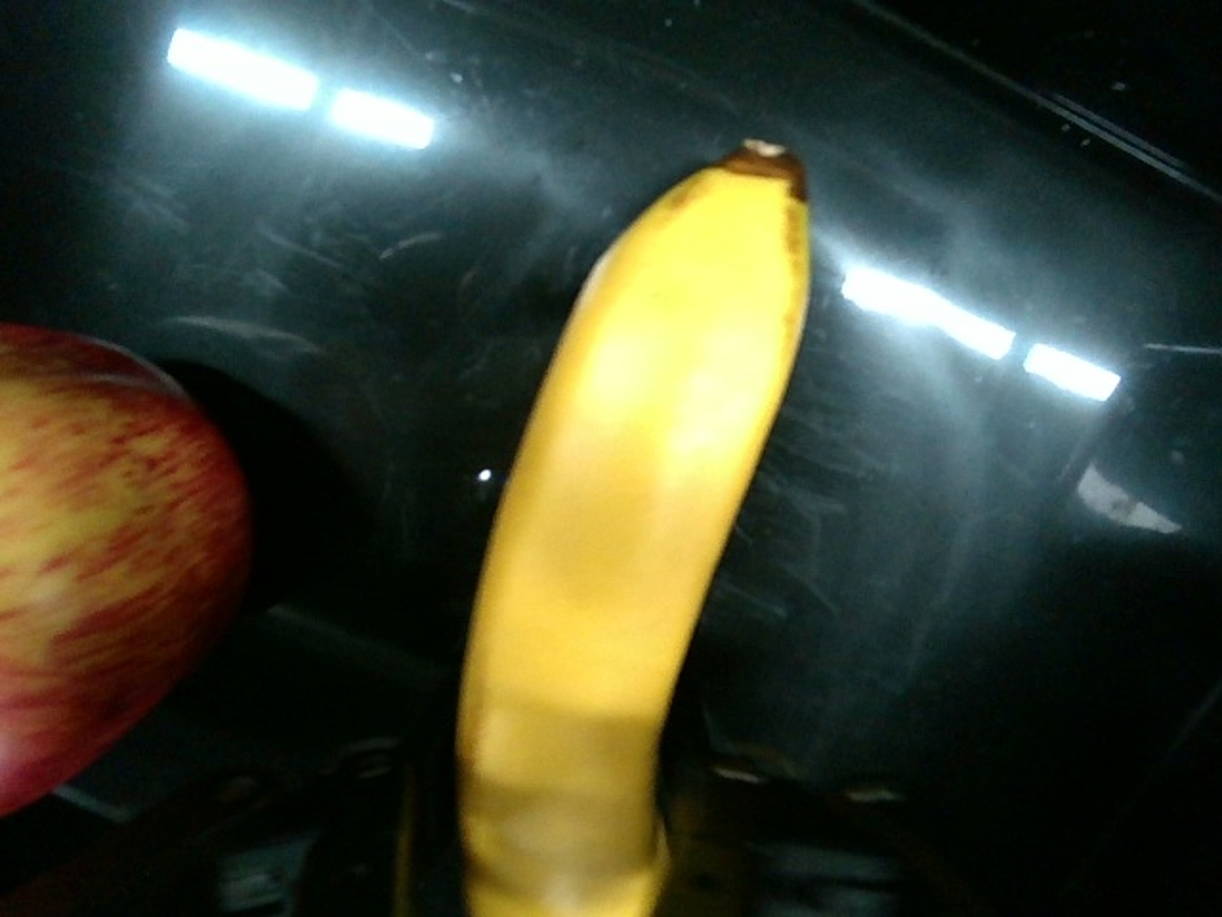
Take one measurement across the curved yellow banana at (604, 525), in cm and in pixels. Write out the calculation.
Real span ≈ 3.3 cm
Edges: (502, 500), (719, 555)
Apparent span = √((719 - 502)² + (555 - 500)²) = 224 px
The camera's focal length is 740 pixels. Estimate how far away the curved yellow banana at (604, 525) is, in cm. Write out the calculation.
Distance = focal length · real span / apparent span = 740 · 3.3 / 224 = 10.9 cm
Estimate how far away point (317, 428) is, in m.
0.14
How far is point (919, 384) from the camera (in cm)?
13.8
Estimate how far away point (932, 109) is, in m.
0.13
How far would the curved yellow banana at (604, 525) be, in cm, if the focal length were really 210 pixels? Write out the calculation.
Distance = focal length · real span / apparent span = 210 · 3.3 / 224 = 3.1 cm
